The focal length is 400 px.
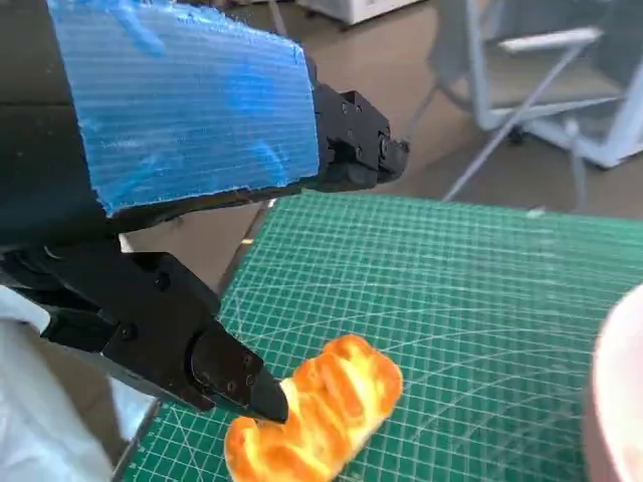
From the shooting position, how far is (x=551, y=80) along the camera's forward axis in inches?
40.50

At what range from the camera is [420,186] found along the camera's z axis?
1541 mm

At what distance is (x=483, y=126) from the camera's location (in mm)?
1134

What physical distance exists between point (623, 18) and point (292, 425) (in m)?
1.659

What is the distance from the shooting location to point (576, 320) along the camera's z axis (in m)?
0.290

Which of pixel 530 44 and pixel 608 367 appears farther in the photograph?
pixel 530 44

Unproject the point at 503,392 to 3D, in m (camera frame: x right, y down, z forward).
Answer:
(0.123, 0.099, 0.261)

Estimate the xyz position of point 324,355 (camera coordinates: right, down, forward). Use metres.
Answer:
(0.002, 0.072, 0.252)

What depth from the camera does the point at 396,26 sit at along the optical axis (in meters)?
2.800

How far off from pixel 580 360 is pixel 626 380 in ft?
0.183

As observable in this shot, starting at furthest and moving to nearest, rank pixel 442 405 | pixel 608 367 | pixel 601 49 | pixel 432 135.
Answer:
pixel 432 135, pixel 601 49, pixel 442 405, pixel 608 367

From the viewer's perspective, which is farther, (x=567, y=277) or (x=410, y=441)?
(x=567, y=277)

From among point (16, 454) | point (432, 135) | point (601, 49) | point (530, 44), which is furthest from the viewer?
point (432, 135)

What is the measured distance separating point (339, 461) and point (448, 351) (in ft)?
0.375

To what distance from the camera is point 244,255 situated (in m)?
0.375

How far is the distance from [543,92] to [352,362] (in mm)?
1154

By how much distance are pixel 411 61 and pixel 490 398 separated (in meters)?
2.447

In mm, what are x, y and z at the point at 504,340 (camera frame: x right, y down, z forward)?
(135, 71, 286)

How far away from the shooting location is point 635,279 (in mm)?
309

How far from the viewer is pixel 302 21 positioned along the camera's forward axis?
3.079 m

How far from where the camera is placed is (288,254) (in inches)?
14.55

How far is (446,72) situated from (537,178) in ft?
2.106

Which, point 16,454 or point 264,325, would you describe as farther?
point 16,454
